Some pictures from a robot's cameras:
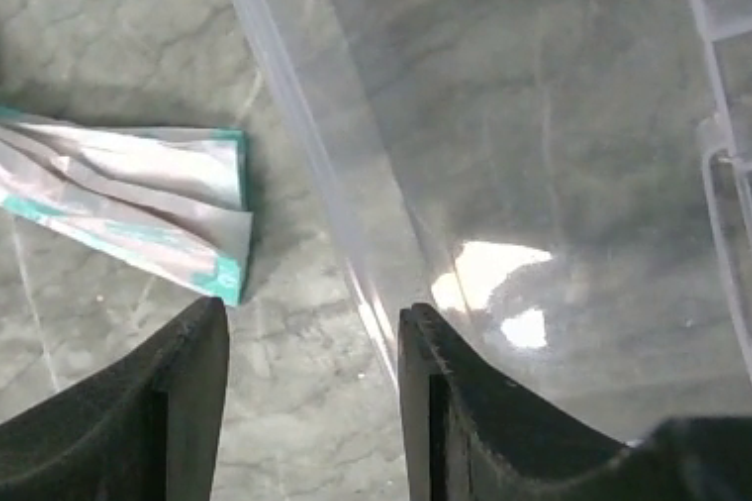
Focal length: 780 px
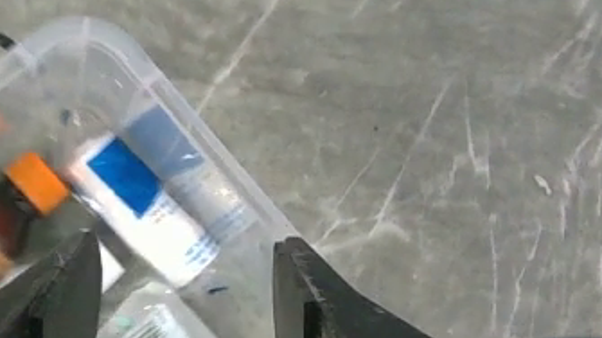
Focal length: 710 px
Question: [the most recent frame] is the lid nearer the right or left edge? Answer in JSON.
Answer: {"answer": "left"}

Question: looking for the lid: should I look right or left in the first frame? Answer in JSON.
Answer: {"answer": "right"}

